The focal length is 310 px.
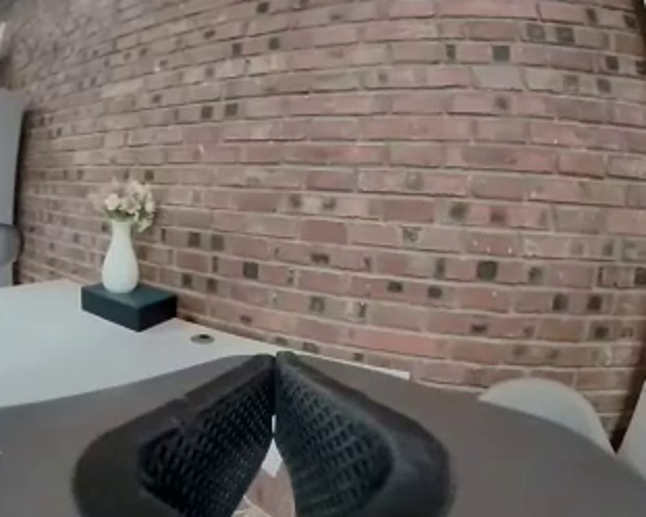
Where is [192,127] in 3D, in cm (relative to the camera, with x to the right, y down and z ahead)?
(-36.1, -35.8, 76.9)

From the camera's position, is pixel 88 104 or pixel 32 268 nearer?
pixel 88 104

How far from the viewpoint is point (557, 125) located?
0.584 m

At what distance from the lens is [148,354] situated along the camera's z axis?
584 millimetres

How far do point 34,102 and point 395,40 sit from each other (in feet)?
4.887

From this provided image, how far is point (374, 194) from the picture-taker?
702mm

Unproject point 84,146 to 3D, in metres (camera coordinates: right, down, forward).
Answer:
(-0.856, -0.379, 0.882)

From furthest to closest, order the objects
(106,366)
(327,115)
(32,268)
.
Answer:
1. (32,268)
2. (327,115)
3. (106,366)

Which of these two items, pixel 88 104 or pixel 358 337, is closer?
pixel 358 337

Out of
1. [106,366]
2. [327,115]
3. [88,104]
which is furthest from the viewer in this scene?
[88,104]

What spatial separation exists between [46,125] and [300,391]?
59.03 inches

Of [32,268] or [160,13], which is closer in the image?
[160,13]

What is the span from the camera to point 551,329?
26.63 inches

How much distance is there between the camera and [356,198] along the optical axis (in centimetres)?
71.3

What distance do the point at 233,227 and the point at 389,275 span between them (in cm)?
40.8

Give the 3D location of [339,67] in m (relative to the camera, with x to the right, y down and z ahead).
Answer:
(0.050, -0.444, 0.654)

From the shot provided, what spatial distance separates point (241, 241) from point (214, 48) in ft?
1.797

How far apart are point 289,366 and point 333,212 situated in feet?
2.105

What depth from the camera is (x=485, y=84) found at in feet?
1.963

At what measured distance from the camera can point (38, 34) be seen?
855mm

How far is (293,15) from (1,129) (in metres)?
1.313

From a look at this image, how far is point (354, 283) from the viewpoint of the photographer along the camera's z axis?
756 mm

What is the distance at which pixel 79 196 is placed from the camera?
92.7cm
